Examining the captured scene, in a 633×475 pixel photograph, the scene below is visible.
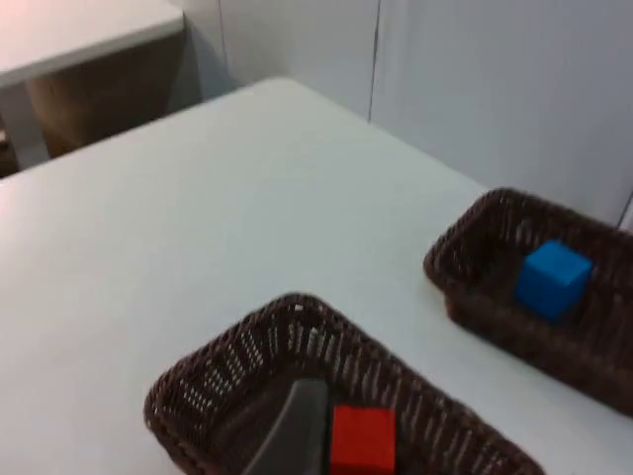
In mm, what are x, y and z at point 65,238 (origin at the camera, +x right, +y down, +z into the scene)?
(-299, -19, 728)

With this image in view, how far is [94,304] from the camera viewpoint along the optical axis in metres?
0.651

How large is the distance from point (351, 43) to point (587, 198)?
405 mm

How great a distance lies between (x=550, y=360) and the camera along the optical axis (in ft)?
1.884

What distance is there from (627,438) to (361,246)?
338 millimetres

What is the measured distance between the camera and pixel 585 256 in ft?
2.187

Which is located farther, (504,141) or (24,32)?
(24,32)

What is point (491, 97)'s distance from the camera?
2.482 feet

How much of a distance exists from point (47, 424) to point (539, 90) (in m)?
0.624

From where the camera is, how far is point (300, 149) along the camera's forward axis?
34.78 inches

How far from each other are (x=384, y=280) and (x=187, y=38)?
812mm

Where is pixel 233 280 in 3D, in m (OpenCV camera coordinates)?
(-0.092, 0.029, 0.681)

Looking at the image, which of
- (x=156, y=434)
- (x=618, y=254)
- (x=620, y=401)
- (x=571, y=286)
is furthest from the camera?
(x=618, y=254)

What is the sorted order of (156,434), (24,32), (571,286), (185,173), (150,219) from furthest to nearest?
(24,32)
(185,173)
(150,219)
(571,286)
(156,434)

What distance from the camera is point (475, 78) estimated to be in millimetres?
762

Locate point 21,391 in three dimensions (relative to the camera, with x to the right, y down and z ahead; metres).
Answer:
(-0.275, 0.128, 0.570)

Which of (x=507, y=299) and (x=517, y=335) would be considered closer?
(x=517, y=335)

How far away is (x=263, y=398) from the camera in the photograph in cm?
55.1

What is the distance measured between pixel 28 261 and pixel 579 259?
1.972 ft

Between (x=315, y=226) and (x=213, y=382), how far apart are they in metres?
0.282

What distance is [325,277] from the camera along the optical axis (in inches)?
27.09

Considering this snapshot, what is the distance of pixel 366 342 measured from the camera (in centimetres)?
54.2

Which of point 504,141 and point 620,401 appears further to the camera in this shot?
point 504,141
